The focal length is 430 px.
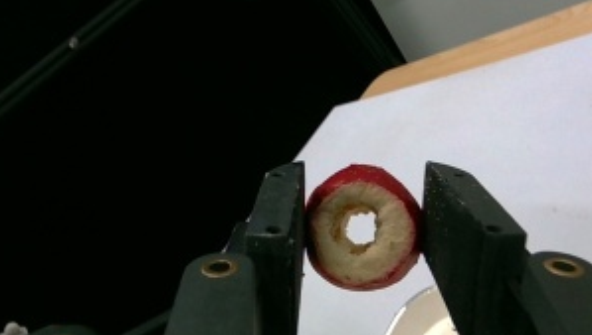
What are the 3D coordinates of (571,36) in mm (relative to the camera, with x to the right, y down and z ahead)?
(243, -115, 361)

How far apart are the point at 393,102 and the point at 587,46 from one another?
22.0 centimetres

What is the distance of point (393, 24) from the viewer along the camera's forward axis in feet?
6.30

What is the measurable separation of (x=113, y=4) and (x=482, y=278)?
1.37m

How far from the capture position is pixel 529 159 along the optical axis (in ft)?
0.89

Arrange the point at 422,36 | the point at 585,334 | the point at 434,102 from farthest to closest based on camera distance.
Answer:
the point at 422,36 → the point at 434,102 → the point at 585,334

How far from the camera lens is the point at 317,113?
5.295ft

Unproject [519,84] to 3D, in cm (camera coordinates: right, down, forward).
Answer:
(18.4, -6.8, 34.0)

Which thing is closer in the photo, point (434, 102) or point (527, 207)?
point (527, 207)

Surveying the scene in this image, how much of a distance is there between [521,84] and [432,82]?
5.27 inches

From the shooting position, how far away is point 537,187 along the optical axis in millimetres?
248

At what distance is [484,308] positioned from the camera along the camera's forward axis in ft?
0.23

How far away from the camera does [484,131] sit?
12.95 inches

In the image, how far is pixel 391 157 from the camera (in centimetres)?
40.9

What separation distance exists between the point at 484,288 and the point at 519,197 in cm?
21.2

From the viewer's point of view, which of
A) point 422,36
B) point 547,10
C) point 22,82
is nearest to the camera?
point 22,82

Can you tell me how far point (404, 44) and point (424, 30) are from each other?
0.13 metres

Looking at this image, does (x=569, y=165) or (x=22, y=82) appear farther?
(x=22, y=82)

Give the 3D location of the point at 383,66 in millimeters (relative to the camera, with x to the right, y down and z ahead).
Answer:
(333, -382, 1612)

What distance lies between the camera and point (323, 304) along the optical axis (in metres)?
0.32

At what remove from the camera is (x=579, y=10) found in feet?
1.28

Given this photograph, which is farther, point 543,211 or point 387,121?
point 387,121
